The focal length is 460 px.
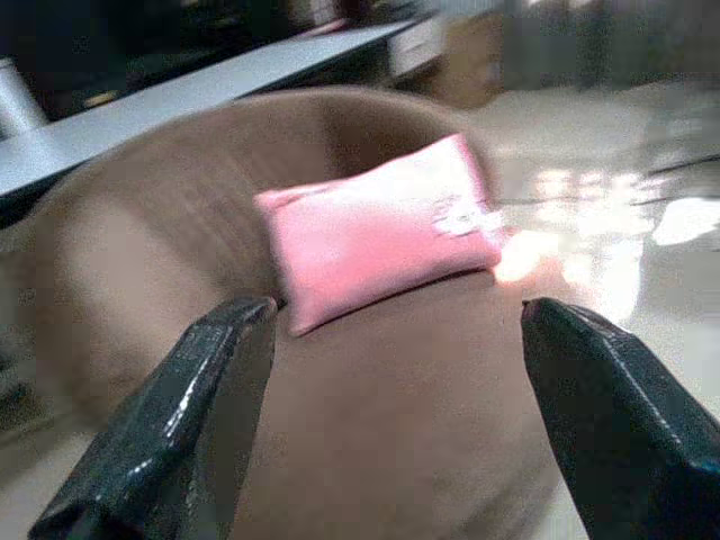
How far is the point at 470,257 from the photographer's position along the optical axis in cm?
74.9

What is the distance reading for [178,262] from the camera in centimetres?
71.6

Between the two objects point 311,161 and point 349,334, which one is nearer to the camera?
point 349,334

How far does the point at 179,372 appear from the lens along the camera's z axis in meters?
0.07

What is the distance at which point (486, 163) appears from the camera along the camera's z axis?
0.85 metres

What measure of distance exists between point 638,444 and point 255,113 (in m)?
0.90

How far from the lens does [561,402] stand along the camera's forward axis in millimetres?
87

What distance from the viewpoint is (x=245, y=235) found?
2.657 feet

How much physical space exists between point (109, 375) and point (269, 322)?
47.4cm

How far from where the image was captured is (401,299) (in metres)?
0.75

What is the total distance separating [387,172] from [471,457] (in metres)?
0.47

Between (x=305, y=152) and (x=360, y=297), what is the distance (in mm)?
317

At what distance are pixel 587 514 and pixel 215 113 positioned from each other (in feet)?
2.94

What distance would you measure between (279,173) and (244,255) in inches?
6.80

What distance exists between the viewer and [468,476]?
50.9cm

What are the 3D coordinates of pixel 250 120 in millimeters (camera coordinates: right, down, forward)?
(-210, -280, 855)

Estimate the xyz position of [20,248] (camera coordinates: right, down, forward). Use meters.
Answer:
(-0.426, -0.029, 0.570)

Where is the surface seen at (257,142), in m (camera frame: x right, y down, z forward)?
(-0.196, -0.238, 0.850)

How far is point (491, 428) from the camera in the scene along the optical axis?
1.768 ft

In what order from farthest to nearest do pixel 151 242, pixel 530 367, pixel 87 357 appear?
pixel 151 242
pixel 87 357
pixel 530 367

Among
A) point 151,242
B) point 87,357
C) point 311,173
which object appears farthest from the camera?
point 311,173

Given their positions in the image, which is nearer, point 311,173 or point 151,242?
point 151,242

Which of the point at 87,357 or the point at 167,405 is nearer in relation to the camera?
the point at 167,405
